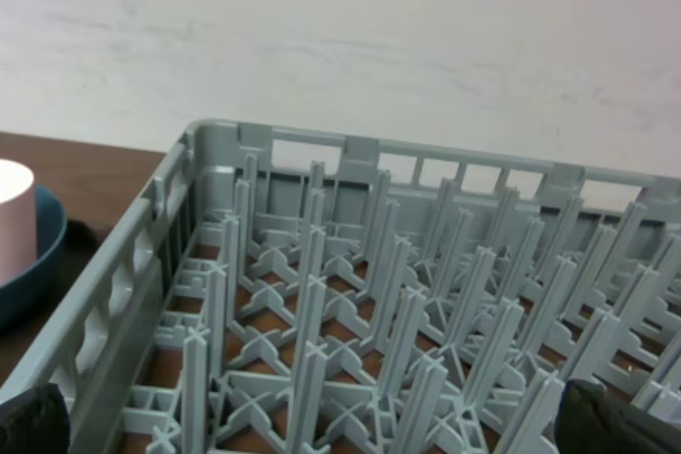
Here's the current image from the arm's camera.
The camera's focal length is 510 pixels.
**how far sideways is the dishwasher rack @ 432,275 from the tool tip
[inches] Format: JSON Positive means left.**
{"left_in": -4.4}

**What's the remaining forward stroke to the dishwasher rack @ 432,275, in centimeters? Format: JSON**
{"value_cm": 31.4}

